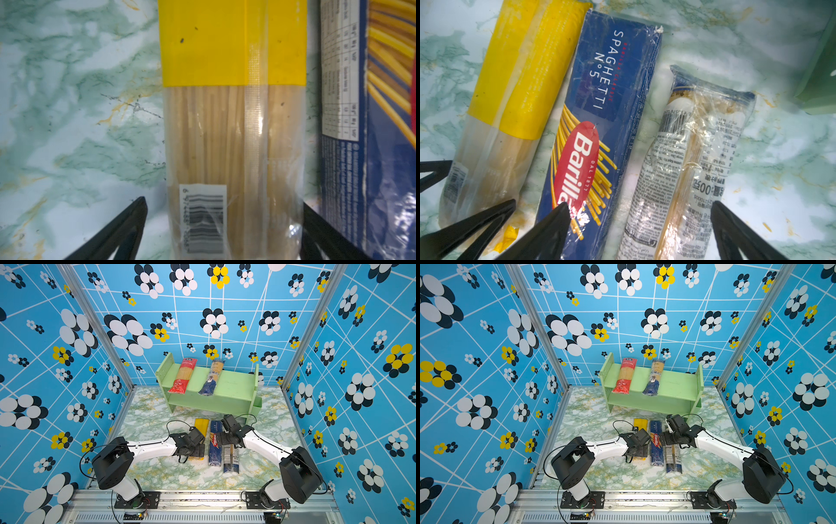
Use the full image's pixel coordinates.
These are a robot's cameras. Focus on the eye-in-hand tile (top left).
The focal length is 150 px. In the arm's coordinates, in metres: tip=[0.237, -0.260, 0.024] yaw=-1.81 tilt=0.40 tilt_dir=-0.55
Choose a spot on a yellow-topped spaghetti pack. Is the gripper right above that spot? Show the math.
Yellow-topped spaghetti pack: pixel (232, 45)
Where the gripper would land: (215, 204)
Error right in the image ≈ 0.006 m
Error up in the image ≈ 0.086 m
Image right, in the arm's axes = (cos(yaw), sin(yaw)) = (cos(-1.81), sin(-1.81)) = (-0.237, -0.972)
Image up, in the arm's axes = (-sin(yaw), cos(yaw)) = (0.972, -0.237)
Move = error right × image right + error up × image up = 0.006 × (-0.237, -0.972) + 0.086 × (0.972, -0.237) = (0.082, -0.026) m
Target = tip + move = (0.237, -0.260) + (0.082, -0.026) = (0.319, -0.286) m
Length of the move = √(0.082² + (-0.026)²) = 0.086 m
Lined up (within 0.02 m)? 0.086 ≥ 0.02, so no
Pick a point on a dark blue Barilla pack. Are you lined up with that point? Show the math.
Dark blue Barilla pack: pixel (382, 134)
Where the gripper would land: (215, 204)
Error right in the image ≈ 0.090 m
Error up in the image ≈ 0.044 m
Image right, in the arm's axes = (cos(yaw), sin(yaw)) = (cos(-1.81), sin(-1.81)) = (-0.237, -0.972)
Image up, in the arm's axes = (-sin(yaw), cos(yaw)) = (0.972, -0.237)
Move = error right × image right + error up × image up = 0.090 × (-0.237, -0.972) + 0.044 × (0.972, -0.237) = (0.021, -0.098) m
Target = tip + move = (0.237, -0.260) + (0.021, -0.098) = (0.258, -0.358) m
Length of the move = √(0.021² + (-0.098)²) = 0.100 m
Lined up (within 0.02 m)? 0.100 ≥ 0.02, so no
